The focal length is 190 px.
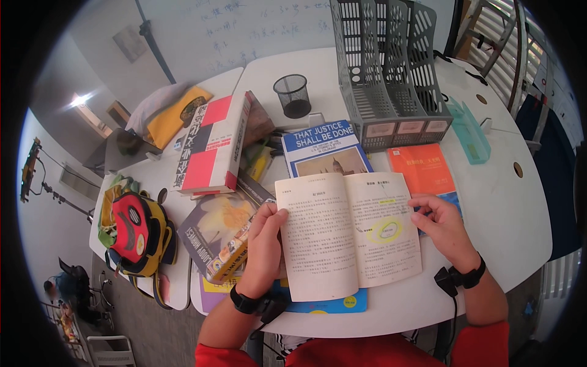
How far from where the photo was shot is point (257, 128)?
16.84 inches

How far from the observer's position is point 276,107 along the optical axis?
1.721 feet

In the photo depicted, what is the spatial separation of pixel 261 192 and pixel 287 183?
7.9 centimetres

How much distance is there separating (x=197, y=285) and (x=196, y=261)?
0.108m

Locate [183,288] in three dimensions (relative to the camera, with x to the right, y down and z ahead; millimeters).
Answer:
(-311, 260, 365)

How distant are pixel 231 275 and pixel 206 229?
0.358 ft

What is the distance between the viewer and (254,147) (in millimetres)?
479

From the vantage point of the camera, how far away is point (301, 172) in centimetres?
38.7

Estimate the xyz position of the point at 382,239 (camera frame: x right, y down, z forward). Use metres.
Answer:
(0.141, 0.089, 0.302)

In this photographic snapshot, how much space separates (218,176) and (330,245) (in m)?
0.243

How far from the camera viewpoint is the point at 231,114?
0.408m

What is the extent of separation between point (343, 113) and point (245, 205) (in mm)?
352

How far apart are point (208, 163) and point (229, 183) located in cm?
7.6

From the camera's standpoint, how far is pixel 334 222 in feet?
0.948

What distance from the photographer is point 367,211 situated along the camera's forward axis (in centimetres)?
31.6

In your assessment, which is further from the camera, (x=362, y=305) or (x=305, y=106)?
(x=305, y=106)

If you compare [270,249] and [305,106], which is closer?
[270,249]

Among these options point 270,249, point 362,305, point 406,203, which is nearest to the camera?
point 270,249

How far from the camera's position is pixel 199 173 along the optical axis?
35.6cm

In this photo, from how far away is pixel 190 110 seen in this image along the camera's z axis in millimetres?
496

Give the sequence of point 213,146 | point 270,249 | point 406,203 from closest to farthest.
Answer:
point 270,249
point 406,203
point 213,146

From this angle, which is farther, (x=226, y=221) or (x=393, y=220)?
(x=226, y=221)

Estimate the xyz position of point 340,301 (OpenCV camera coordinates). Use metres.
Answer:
(0.069, 0.206, 0.295)
